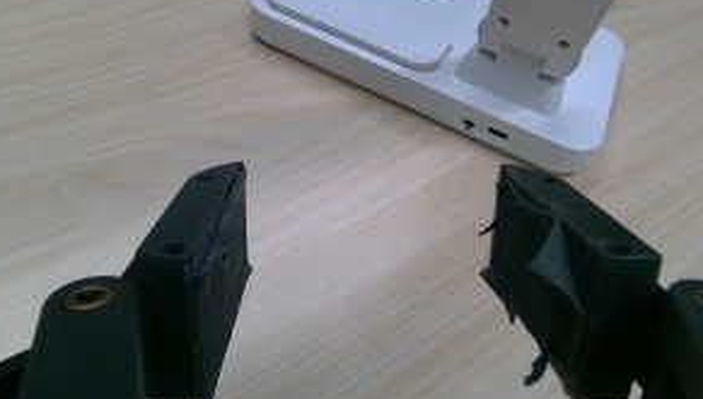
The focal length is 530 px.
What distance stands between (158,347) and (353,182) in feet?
0.45

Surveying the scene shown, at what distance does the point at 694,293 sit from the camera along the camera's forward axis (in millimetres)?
70

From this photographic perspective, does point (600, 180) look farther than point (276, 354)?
Yes

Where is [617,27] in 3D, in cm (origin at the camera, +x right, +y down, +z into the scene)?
(16.1, -10.4, 31.9)

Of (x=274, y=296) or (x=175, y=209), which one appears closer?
(x=175, y=209)

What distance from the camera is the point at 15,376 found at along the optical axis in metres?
0.07

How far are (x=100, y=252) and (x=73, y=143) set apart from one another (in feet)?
0.17

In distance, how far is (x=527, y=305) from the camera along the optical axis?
3.68 inches

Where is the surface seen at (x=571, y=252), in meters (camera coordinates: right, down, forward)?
(0.033, 0.008, 0.082)

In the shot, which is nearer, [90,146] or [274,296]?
[274,296]

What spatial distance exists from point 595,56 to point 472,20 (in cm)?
6.3

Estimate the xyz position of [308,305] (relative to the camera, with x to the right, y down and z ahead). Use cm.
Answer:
(-1.4, 3.4, 16.8)

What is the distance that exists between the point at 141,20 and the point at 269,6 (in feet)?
0.21

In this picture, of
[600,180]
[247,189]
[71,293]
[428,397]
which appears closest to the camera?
[71,293]

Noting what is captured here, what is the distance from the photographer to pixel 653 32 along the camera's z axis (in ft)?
1.06

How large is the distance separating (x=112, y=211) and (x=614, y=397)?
15.8 cm

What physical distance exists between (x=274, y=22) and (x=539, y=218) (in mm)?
186

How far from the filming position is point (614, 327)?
0.251ft

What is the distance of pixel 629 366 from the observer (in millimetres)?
78

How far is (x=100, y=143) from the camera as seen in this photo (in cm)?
19.6

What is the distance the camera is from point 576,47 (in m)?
0.19

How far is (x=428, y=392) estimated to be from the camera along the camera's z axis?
0.516 ft

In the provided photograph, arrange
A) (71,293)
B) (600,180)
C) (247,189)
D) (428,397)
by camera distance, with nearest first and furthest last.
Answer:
(71,293), (428,397), (247,189), (600,180)
